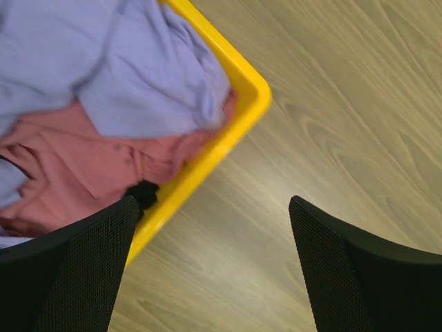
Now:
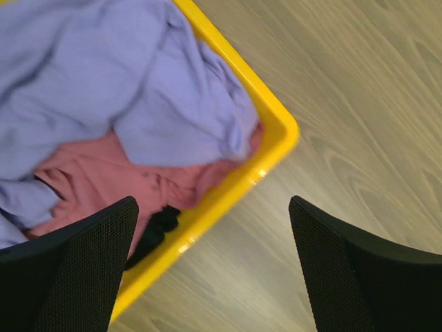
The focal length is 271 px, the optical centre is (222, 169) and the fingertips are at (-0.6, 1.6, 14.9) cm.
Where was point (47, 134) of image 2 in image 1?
[4, 105]
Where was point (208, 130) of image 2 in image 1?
[179, 97]
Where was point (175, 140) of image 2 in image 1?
[145, 109]
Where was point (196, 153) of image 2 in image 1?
[168, 123]
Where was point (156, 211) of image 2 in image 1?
[131, 185]
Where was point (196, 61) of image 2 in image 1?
[159, 25]
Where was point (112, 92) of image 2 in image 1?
[71, 59]
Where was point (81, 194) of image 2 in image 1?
[50, 170]
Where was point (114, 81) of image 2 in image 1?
[73, 47]
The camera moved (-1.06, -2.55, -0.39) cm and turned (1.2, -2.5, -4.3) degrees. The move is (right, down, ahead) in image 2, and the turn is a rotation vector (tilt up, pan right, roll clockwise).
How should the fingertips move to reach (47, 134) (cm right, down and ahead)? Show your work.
Match in image 1: (4, 105)
Lens distortion: small
Corrected for the turn = (4, 105) rotated by (-1.2, 2.5, 4.3) degrees = (29, 98)
Shift in y = 98 - 134 = -36 px
Pixels from centre = 98 - 169 = -71 px
Depth = (focal length * move down - pixels from centre * move ahead) / shift = (271 * (-2.55) - (-71) * (-0.39)) / (-36) = (-691.05 - 27.69) / (-36) = -718.74 / (-36) = 20.0 cm
Right of the camera: about -13.1 cm
Down from the camera: about -2.6 cm
Offset = (right, down, depth) - fingertips = (-13.1, -2.6, 20.0) - (-0.6, 1.6, 14.9) = (-12.5, -4.2, 5.1) cm
Between the fingers? no
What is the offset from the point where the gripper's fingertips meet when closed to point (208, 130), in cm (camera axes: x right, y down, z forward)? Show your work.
Match in image 1: (179, 97)
Lens distortion: small
Corrected for the turn = (179, 97) rotated by (-1.2, 2.5, 4.3) degrees = (196, 101)
Shift in y = 101 - 130 = -29 px
Pixels from centre = 101 - 169 = -68 px
Depth = (focal length * move down - pixels from centre * move ahead) / shift = (271 * (-2.55) - (-68) * (-0.39)) / (-29) = (-691.05 - 26.52) / (-29) = -717.57 / (-29) = 24.7 cm
Right of the camera = (x - centre x) * depth / focal length = (208 - 222) * 24.7 / 271 = -1.3 cm
Down from the camera = (y - centre y) * depth / focal length = (130 - 169) * 24.7 / 271 = -3.6 cm
Offset = (right, down, depth) - fingertips = (-1.3, -3.6, 24.7) - (-0.6, 1.6, 14.9) = (-0.7, -5.2, 9.8) cm
Between the fingers? no
